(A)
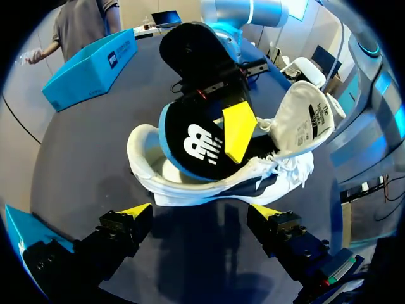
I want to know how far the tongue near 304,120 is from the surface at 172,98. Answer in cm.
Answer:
27.1
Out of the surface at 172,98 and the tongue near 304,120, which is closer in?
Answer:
tongue near 304,120
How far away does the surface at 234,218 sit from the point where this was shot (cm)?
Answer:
18.6
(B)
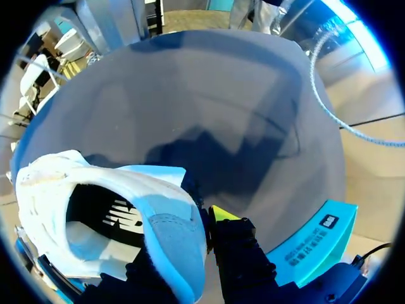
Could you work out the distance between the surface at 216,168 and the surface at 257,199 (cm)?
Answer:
11.1
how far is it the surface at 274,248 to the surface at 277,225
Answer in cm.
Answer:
7.9
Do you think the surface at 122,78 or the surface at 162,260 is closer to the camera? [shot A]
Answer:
surface at 162,260
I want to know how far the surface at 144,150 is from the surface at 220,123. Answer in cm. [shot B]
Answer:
14.6
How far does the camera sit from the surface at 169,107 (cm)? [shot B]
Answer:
23.3
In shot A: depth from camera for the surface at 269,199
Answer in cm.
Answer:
17.8
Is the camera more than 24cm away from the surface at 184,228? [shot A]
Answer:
No
